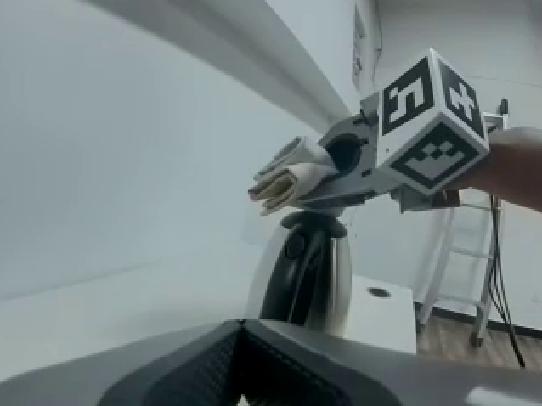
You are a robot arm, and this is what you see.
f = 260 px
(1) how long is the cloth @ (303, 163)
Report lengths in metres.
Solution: ~0.094 metres
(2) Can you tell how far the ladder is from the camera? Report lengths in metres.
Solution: ~1.653 metres
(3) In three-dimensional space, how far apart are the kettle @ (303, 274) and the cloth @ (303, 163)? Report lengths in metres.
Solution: ~0.113 metres
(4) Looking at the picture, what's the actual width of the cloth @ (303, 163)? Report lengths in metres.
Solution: ~0.049 metres
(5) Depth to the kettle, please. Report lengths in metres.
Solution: ~0.254 metres
